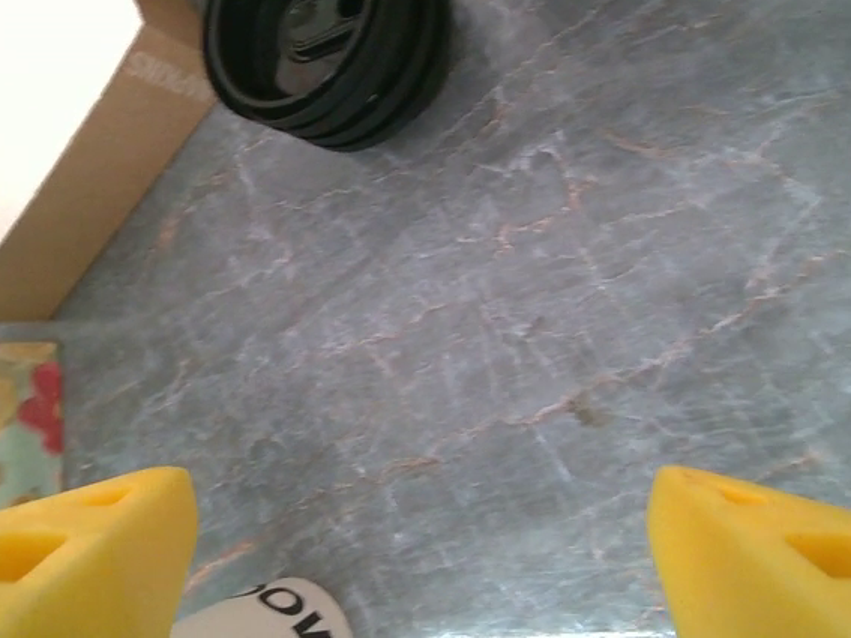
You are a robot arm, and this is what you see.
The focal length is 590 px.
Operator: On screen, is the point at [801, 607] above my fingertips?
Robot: No.
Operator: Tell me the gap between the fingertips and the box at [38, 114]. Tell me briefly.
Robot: 346 mm from the fingertips.
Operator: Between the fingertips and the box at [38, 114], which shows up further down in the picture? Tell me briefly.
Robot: In the picture, the fingertips appear further down.
